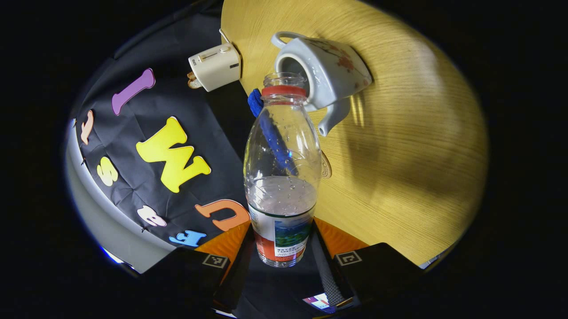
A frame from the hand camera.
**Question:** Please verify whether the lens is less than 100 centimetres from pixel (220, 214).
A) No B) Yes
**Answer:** B)

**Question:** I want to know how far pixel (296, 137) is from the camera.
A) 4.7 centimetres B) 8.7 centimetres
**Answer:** B)

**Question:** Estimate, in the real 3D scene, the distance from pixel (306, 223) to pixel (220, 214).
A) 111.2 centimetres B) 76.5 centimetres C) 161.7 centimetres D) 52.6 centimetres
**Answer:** B)

